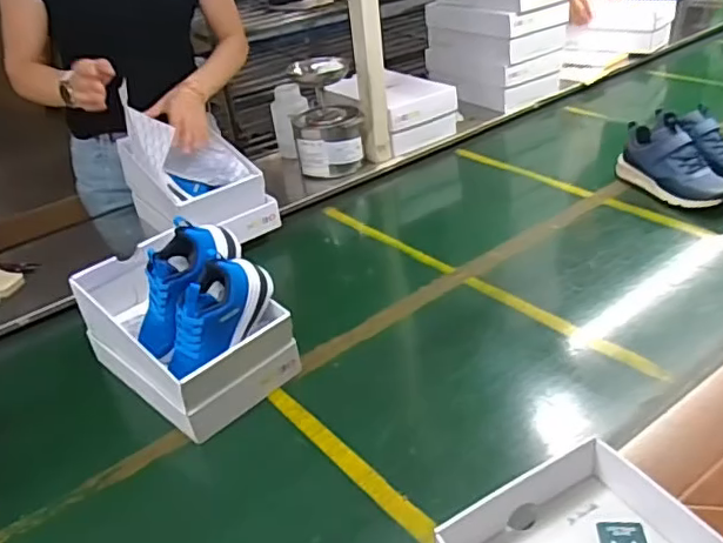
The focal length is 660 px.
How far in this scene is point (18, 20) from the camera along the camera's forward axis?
115.8cm

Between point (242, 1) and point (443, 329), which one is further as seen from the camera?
point (242, 1)

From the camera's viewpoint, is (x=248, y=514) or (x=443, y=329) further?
(x=443, y=329)

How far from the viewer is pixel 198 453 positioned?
77.8 centimetres

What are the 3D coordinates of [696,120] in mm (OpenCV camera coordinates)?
(611, -275, 1196)

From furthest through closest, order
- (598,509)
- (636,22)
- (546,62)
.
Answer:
(636,22)
(546,62)
(598,509)

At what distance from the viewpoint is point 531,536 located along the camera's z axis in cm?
59.3

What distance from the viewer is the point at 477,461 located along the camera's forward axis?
28.45 inches

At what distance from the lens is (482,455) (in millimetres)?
730

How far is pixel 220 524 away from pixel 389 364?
31.6cm

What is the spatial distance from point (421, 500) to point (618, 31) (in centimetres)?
160.2

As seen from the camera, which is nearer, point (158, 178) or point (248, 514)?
point (248, 514)

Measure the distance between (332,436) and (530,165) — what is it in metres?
1.073

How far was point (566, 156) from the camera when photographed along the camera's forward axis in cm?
223.9

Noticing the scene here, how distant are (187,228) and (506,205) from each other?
3.175 feet

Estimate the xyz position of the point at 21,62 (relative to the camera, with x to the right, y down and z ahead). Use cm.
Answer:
(-61.9, -38.0, 118.9)

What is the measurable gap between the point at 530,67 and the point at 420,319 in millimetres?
869

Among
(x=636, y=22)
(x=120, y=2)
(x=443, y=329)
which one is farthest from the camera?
(x=636, y=22)

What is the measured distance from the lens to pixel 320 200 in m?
1.349

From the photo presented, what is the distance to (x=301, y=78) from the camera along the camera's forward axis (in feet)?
4.210

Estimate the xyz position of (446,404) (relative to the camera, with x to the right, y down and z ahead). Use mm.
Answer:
(108, 170, 842)

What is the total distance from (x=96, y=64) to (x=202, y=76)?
0.796 feet

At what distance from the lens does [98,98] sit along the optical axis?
102.7 centimetres
